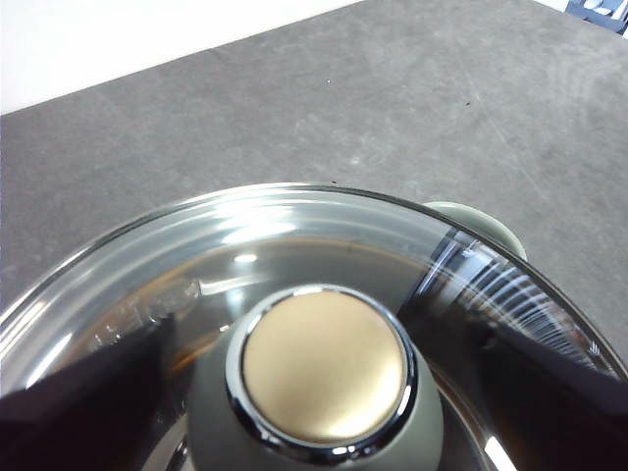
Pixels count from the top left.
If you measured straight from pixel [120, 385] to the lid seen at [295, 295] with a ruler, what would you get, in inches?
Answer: I get 1.8 inches.
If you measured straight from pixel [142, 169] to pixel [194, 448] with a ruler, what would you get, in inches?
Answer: I get 14.7 inches.
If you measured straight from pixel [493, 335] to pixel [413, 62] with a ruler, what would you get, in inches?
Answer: I get 22.0 inches.
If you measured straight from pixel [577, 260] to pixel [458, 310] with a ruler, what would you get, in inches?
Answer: I get 9.3 inches.
